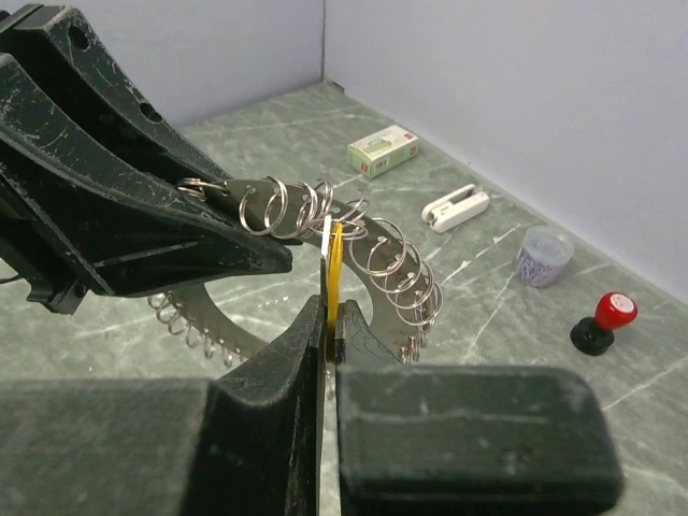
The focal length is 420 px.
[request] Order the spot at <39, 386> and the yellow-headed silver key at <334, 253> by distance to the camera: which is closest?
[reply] The spot at <39, 386> is the nearer one.
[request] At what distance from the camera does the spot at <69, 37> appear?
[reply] That's 14.2 centimetres.
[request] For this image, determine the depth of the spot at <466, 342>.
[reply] About 47.7 centimetres.
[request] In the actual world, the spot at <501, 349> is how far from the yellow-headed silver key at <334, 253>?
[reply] Straight line: 39.9 centimetres.
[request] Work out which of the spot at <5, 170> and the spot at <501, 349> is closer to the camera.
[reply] Closer: the spot at <5, 170>
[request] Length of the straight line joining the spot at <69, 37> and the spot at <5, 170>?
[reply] Around 5.0 centimetres.
